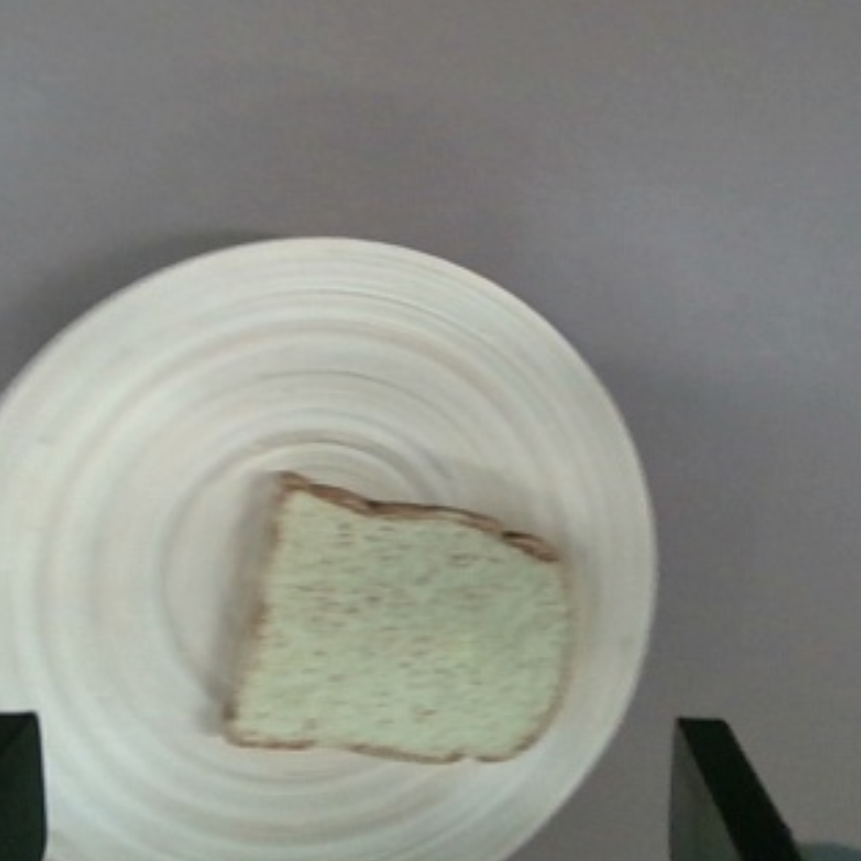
**Question:** Could you estimate the x, y, z coordinates of the bread relative to the camera? I'd like them in cm, and the axes are x forward, y left, z up.
**Answer:** 46.9, 0.9, -10.9

